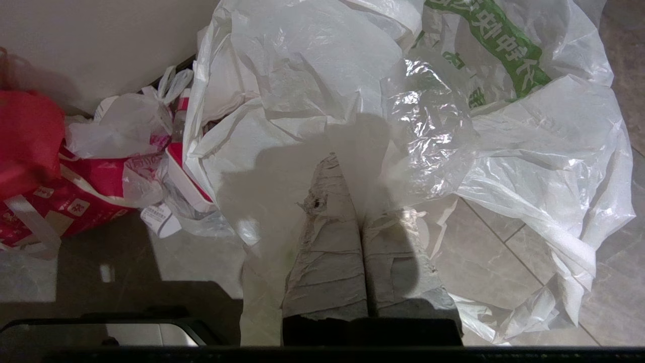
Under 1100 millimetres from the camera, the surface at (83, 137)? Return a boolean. true
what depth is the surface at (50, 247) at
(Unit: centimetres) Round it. 58
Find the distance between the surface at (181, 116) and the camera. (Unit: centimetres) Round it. 74
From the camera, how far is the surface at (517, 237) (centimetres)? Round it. 68
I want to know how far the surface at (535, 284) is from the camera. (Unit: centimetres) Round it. 65
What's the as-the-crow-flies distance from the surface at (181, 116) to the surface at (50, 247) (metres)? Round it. 0.35
